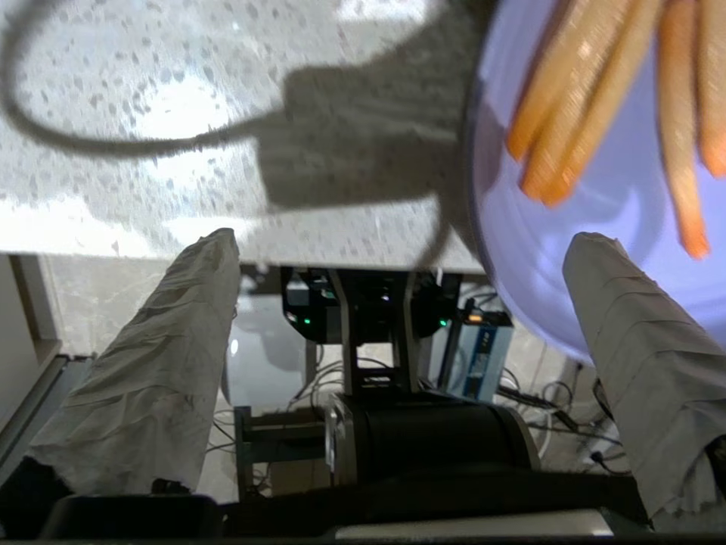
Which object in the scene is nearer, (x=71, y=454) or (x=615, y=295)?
(x=71, y=454)

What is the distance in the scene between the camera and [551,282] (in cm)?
18.5

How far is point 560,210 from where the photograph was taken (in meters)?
0.176

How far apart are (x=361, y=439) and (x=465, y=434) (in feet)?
0.304

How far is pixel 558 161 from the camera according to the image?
0.158 m

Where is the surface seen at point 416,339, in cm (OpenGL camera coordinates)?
(9.6, -12.0, -89.4)

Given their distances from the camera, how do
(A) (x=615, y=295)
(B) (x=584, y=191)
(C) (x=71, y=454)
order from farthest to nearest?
(B) (x=584, y=191)
(A) (x=615, y=295)
(C) (x=71, y=454)

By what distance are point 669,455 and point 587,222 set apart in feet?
0.369

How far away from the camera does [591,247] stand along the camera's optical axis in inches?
4.96

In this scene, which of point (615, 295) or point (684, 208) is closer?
point (615, 295)

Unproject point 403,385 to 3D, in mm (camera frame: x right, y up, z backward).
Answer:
(67, -189, -826)

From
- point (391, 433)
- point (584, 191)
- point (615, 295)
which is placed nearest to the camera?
point (615, 295)

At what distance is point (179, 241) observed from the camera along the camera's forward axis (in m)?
0.173

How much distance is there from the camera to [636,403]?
0.322 feet

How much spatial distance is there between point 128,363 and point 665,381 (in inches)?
3.85

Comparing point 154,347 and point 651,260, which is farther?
point 651,260

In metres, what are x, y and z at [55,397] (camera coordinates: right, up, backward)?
(-0.716, -0.289, -1.133)

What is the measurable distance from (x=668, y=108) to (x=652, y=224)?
1.77 inches

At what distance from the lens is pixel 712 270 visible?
19.8cm

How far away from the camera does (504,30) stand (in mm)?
128

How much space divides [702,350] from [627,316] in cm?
1.8

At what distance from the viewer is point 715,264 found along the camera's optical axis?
0.197 m
